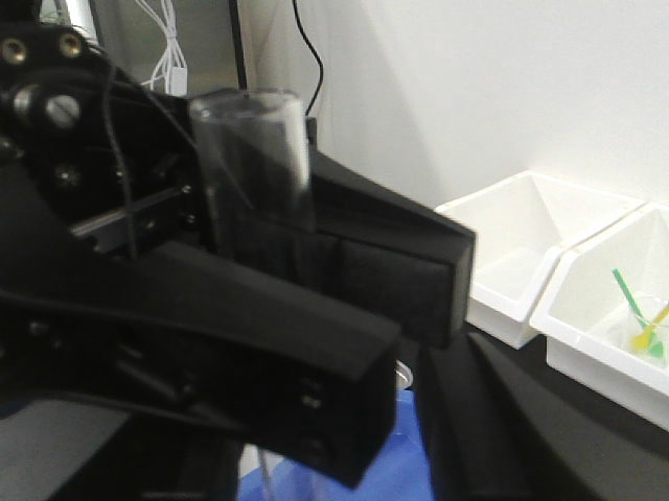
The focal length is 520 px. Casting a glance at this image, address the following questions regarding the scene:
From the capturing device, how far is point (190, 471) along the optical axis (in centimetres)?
8.1

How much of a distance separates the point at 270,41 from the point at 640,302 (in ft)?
2.57

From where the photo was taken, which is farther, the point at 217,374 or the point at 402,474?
the point at 402,474

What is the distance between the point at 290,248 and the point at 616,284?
1.808 ft

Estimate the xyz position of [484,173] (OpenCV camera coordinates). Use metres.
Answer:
(0.227, -0.092, 0.769)

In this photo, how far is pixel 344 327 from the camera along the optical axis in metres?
0.07

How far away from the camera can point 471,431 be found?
0.279ft

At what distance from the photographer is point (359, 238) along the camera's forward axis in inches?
3.86

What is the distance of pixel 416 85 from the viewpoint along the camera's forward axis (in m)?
0.82

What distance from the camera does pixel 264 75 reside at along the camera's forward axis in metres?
1.03

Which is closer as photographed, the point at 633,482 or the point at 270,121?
the point at 633,482

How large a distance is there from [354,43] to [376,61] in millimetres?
61

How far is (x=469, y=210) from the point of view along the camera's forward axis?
24.76 inches

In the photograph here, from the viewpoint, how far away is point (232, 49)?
3.106ft

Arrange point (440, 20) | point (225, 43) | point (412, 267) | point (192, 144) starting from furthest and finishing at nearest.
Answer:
point (225, 43)
point (440, 20)
point (192, 144)
point (412, 267)

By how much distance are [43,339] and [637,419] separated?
0.51 meters

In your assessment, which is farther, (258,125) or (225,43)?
(225,43)

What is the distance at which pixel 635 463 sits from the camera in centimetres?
6.8

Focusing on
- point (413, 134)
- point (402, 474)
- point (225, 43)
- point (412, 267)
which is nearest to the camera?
point (412, 267)

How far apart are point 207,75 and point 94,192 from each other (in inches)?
34.98

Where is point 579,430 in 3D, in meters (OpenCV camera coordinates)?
(0.036, 0.028, 0.076)

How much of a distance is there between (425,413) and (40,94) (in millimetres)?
97

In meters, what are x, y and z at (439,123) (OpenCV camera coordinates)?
(0.169, -0.175, 0.810)
